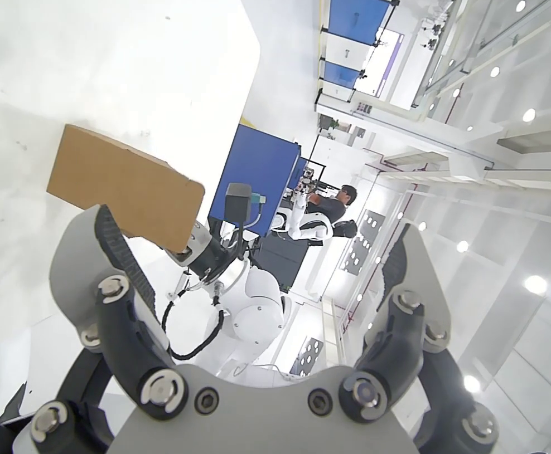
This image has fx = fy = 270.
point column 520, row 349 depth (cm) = 662
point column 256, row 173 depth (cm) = 163
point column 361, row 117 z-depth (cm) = 721
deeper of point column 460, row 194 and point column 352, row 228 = point column 460, row 194
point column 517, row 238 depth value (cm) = 740
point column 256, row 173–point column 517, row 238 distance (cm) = 898
